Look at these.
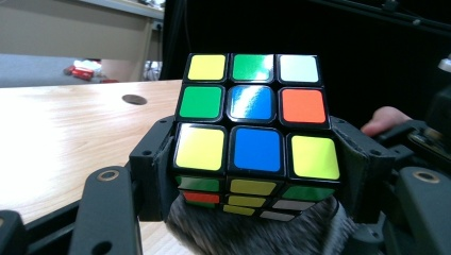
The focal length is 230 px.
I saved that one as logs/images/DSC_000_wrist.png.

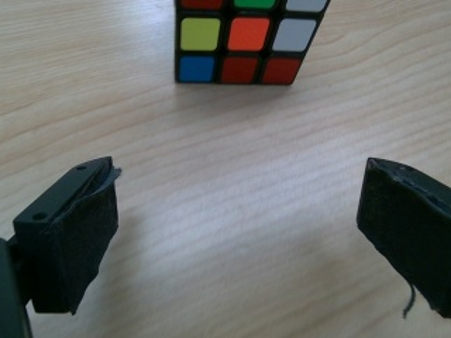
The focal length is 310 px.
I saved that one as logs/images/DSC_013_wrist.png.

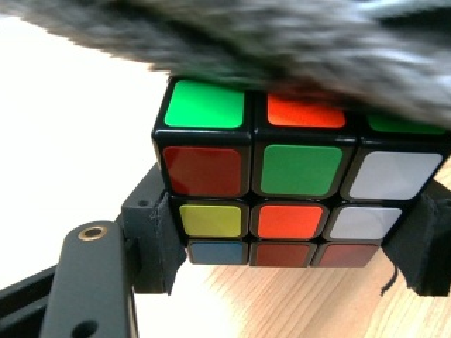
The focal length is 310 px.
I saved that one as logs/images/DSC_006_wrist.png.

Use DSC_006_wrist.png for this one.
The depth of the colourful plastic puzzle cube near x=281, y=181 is 3 inches.
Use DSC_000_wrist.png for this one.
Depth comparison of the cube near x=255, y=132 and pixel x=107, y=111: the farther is pixel x=107, y=111.
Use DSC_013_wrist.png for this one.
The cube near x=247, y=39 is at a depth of 5 inches.
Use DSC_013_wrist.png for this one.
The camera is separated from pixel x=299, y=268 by 4 inches.
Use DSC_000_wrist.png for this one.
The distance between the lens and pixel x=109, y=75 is 80 inches.
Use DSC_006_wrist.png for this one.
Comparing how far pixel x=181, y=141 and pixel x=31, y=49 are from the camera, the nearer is pixel x=181, y=141.
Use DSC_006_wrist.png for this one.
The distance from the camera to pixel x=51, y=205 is 8 inches.
